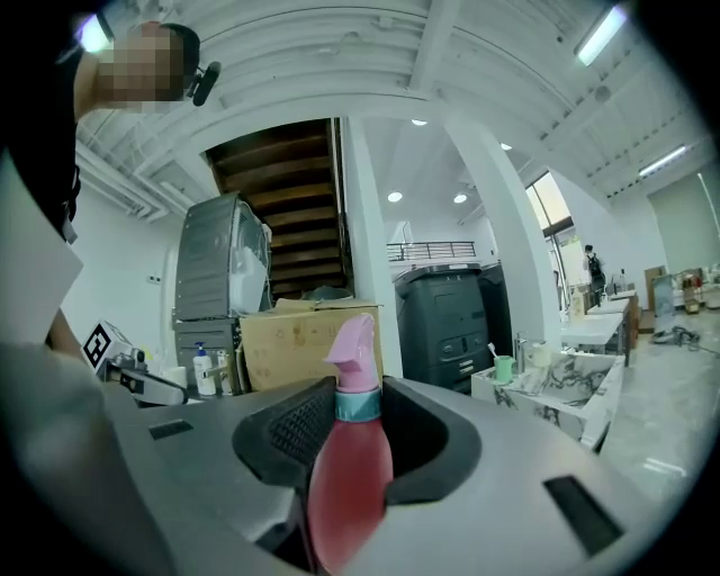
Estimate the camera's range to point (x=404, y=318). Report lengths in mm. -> 1059 mm from the camera.
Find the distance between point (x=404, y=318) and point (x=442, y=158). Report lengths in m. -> Around 2.463 m.
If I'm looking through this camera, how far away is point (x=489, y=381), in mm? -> Close to 472 mm.
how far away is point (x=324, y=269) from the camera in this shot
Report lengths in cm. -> It's about 247.0 cm away.
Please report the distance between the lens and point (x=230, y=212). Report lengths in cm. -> Approximately 88.2 cm.
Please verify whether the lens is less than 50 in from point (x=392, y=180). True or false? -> false
